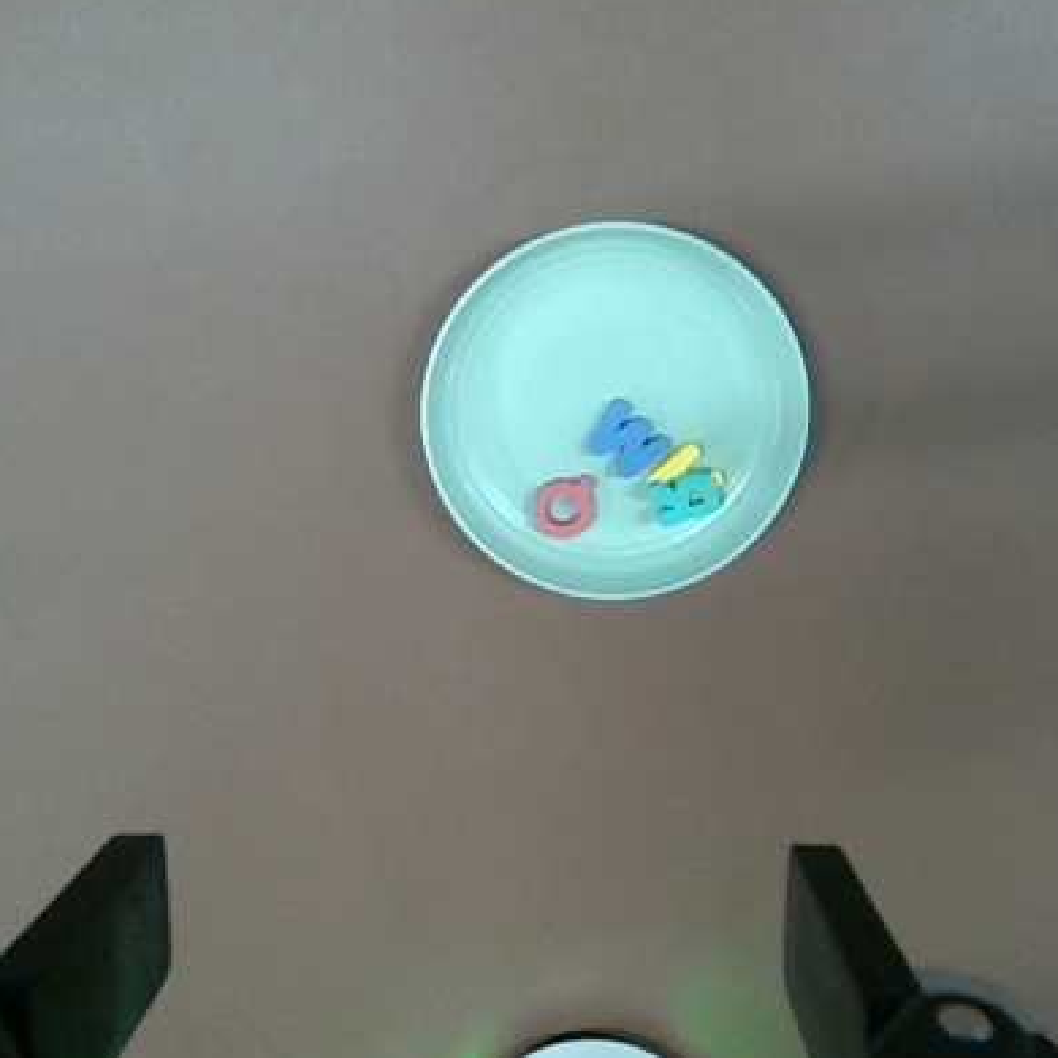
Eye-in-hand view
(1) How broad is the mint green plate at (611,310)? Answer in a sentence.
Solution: The span of the mint green plate at (611,310) from edge to edge is 19.8 cm.
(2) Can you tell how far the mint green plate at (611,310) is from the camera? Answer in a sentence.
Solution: As far as I can tell, the mint green plate at (611,310) is 54.5 cm from the camera.
